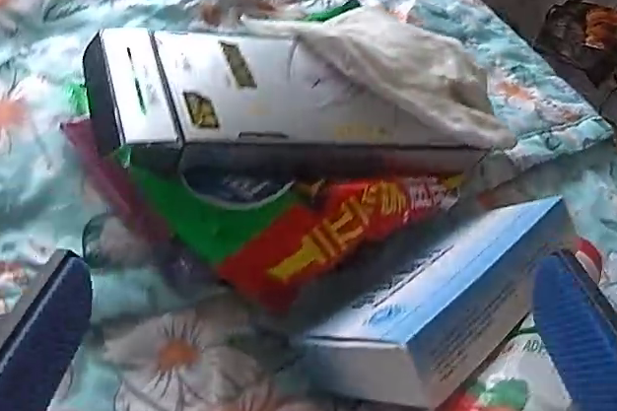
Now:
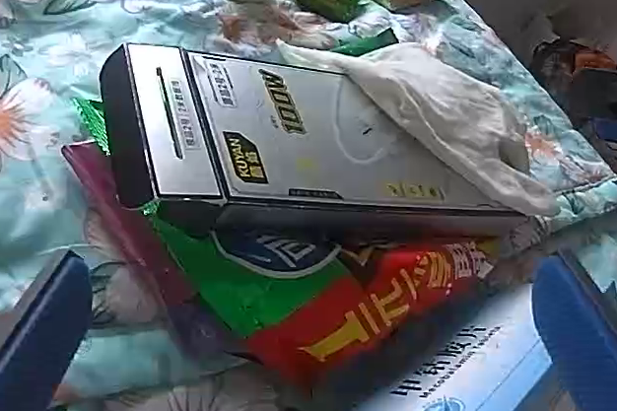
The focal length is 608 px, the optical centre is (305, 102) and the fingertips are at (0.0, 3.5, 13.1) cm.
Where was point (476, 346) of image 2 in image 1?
[430, 263]
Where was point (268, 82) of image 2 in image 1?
[225, 49]
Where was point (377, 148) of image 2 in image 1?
[326, 96]
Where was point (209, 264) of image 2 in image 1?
[181, 204]
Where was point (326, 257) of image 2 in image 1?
[280, 190]
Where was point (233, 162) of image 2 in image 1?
[189, 113]
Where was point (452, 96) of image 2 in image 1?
[401, 47]
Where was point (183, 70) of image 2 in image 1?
[150, 46]
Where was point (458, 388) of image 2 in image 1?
[405, 296]
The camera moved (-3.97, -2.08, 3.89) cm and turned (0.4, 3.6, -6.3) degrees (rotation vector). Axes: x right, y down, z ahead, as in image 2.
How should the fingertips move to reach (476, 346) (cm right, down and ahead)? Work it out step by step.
Match in image 1: (430, 263)
Lens distortion: too large to triangulate
Estimated depth ≈ 23.0 cm
Right of the camera ≈ 7.1 cm
Down from the camera ≈ 10.1 cm
Offset = (right, down, depth) - fingertips = (7.1, 10.1, 23.0) - (0.0, 3.5, 13.1) = (7.1, 6.6, 9.9) cm
Would closing now pinch that exact spot? no
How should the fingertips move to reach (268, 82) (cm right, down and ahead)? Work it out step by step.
Match in image 1: (225, 49)
Lens distortion: small
Corrected for the turn = (225, 49) rotated by (-0.4, -3.6, 6.3) degrees = (192, 42)
Parallax in x = 192 - 268 = -76 px
Pixels from centre = 192 - 305 = -113 px
Depth = (focal length * move right - pixels from centre * move ahead) / parallax = (608 * (-3.97) - (-113) * 3.89) / (-76) = (-2413.76 - (-439.57)) / (-76) = -1974.19 / (-76) = 26.0 cm
Right of the camera = (x - centre x) * depth / focal length = (268 - 305) * 26.0 / 608 = -1.6 cm
Down from the camera = (y - centre y) * depth / focal length = (82 - 102) * 26.0 / 608 = -0.9 cm
Offset = (right, down, depth) - fingertips = (-1.6, -0.9, 26.0) - (0.0, 3.5, 13.1) = (-1.6, -4.4, 12.9) cm
Would closing now pinch that exact spot? no
